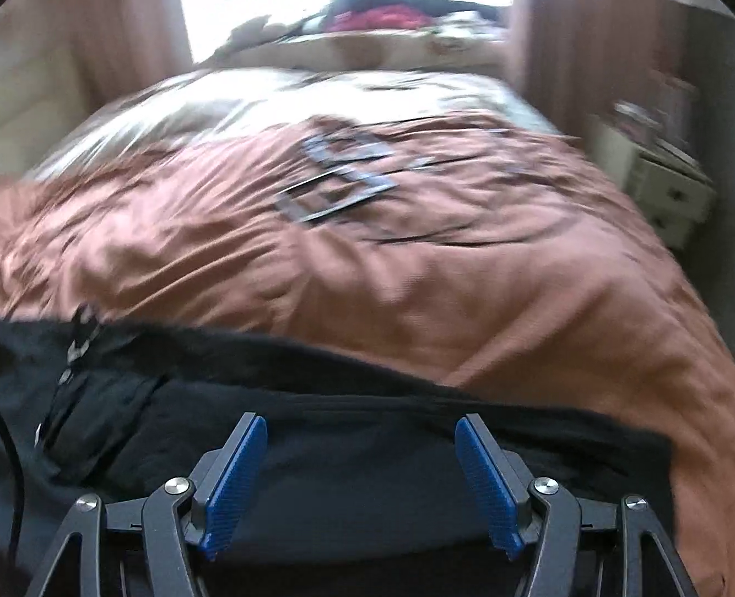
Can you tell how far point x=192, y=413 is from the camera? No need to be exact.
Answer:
20 cm
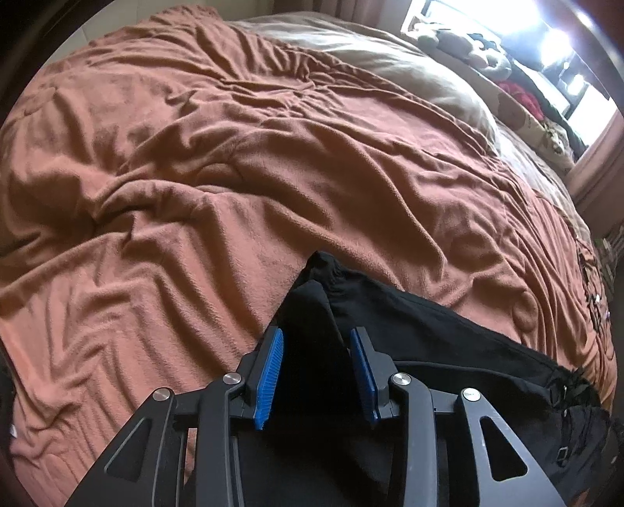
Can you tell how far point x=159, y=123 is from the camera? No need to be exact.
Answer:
19 cm
